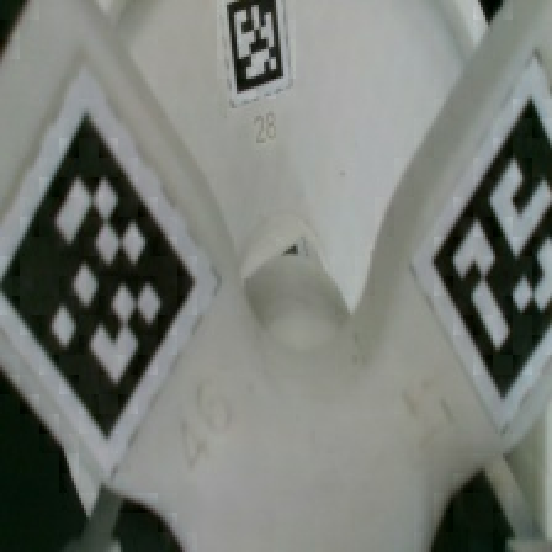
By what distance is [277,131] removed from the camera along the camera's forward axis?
167 millimetres

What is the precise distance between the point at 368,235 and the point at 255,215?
2.00 inches

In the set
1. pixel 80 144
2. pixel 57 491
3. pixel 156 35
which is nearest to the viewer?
pixel 80 144

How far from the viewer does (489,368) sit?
2.24 inches

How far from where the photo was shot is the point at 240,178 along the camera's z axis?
16.9 centimetres

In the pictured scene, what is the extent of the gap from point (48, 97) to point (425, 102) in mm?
153

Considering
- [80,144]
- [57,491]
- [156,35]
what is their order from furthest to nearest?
[57,491]
[156,35]
[80,144]

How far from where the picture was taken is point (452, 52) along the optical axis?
0.163 m

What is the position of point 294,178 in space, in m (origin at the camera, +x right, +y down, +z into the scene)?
(0.006, -0.023, 0.170)

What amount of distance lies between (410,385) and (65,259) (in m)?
0.048

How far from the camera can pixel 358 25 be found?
163 millimetres

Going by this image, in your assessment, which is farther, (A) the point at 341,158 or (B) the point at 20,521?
(B) the point at 20,521

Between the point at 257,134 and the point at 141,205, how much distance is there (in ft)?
0.400

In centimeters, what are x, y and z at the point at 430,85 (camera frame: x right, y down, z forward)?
(6.4, -4.5, 16.6)

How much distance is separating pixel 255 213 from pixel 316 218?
2.7 cm

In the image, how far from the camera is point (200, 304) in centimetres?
5.2

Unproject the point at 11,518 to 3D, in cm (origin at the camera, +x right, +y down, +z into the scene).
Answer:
(-13.2, 6.9, 19.1)

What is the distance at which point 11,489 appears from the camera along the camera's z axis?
18.9 centimetres

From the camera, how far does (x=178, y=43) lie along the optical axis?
0.162 meters

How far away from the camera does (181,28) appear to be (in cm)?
16.1

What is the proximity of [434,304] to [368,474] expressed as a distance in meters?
0.018

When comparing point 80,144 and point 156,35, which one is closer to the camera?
point 80,144

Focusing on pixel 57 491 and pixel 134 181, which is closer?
pixel 134 181
